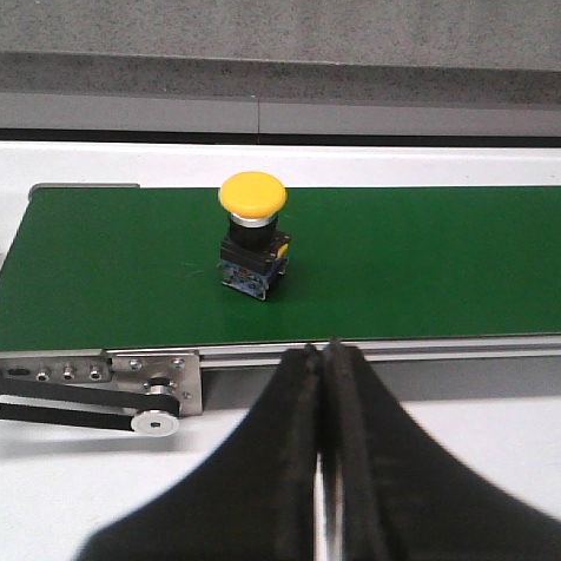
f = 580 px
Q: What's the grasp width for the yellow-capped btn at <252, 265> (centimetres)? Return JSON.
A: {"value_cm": 4.0}
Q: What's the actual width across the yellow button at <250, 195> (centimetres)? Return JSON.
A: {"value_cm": 3.7}
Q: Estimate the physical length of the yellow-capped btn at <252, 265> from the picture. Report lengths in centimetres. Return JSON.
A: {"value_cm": 7.9}
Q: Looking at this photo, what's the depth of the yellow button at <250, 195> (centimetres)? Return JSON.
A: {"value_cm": 32.8}
